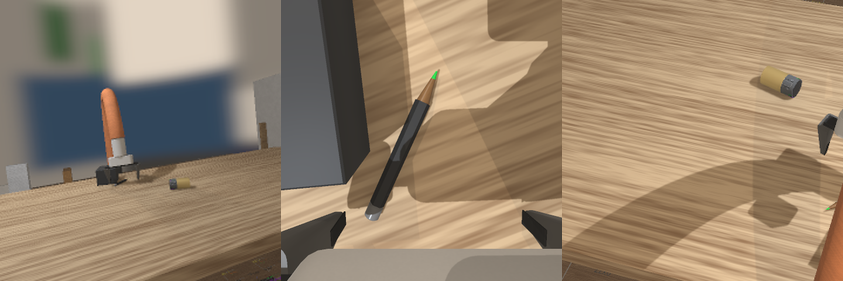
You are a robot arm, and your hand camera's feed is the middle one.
Q: Which lies at a shorter distance from the camera: the pencil at (400, 151) or the box at (287, 95)?
A: box
Q: I want to know how far the box at (287, 95) is from point (547, 17). Give it in mm. Just the number.
A: 140
Q: Say the depth of point (519, 60). Give it in mm. Just the number.
A: 133
Q: camera to point (380, 172) distance pls
Give it in mm. Just the number.
A: 135
